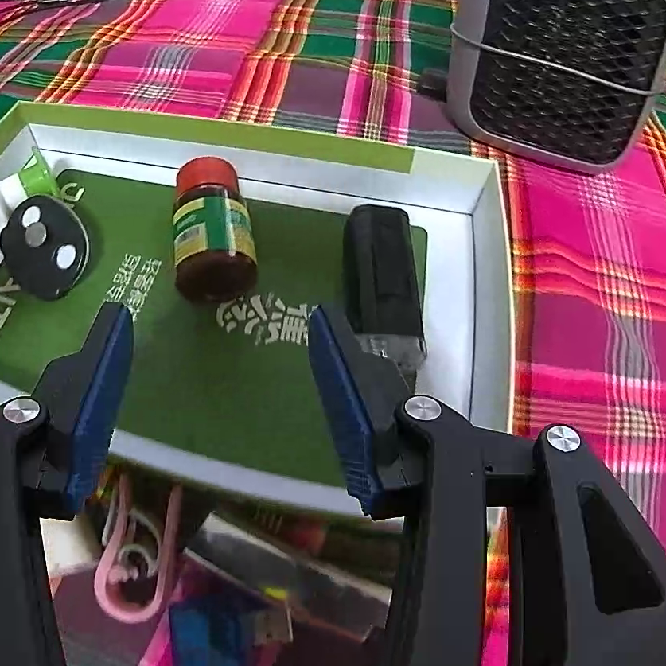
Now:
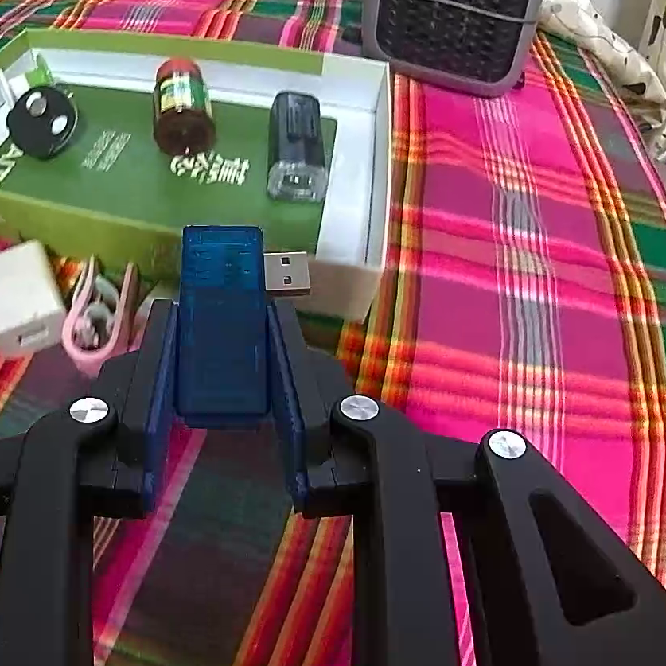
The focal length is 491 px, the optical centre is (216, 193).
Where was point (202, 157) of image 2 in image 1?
[257, 302]
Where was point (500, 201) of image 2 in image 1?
[614, 340]
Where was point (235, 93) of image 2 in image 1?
[294, 190]
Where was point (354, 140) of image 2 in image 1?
[449, 261]
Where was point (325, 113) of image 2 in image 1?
[413, 223]
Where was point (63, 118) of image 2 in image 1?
[70, 248]
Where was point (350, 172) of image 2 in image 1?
[445, 309]
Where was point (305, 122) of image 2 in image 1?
[397, 267]
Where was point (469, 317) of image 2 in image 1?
hidden
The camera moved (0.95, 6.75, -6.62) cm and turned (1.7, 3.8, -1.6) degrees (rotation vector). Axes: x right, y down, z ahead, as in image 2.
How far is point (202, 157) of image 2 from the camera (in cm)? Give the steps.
In image 1: (257, 302)
Lens distortion: small
Corrected for the turn = (257, 302) rotated by (-1.7, -3.8, 1.6) degrees = (221, 318)
Parallax in y = 318 - 157 = 161 px
Pixels from centre = 318 - 193 = 125 px
Depth = (focal length · move down - pixels from centre · move ahead) / parallax = (491 · 6.75 - 125 · (-6.62)) / 161 = (3314.25 - (-827.5)) / 161 = 4141.75 / 161 = 25.7 cm
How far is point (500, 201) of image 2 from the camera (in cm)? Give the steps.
In image 1: (614, 340)
Lens distortion: too large to triangulate
Depth ≈ 22.6 cm
